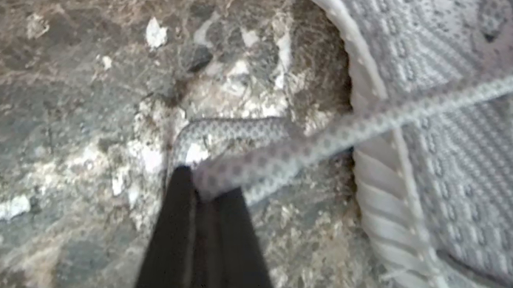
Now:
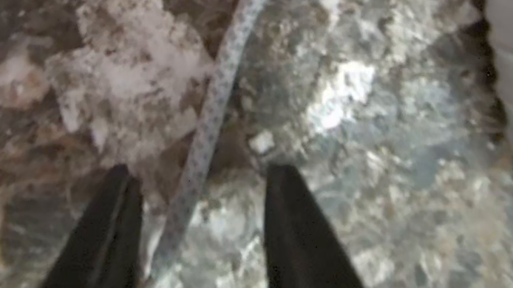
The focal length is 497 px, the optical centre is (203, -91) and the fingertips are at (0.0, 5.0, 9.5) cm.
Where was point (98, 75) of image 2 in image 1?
[139, 158]
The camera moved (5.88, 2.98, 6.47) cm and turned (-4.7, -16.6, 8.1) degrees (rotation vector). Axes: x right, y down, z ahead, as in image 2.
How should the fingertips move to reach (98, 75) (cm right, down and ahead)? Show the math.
In image 1: (139, 158)
Lens distortion: small
Without the rotation = (139, 158) rotated by (4.7, 16.6, -8.1) degrees = (316, 108)
Shift in x = 316 - 98 = 218 px
Pixels from centre = 316 - 203 = 113 px
Depth = (focal length × move right - pixels from centre × move ahead) / shift = (497 × 5.88 - 113 × 6.47) / 218 = (2922.36 - 731.11) / 218 = 2191.25 / 218 = 10.1 cm
Right of the camera ≈ -2.1 cm
Down from the camera ≈ 3.1 cm
From the fingertips = (right, down, depth) - fingertips = (-2.1, 3.1, 10.1) - (0.0, 5.0, 9.5) = (-2.1, -1.9, 0.6) cm
Would closing now pinch that exact spot? maybe
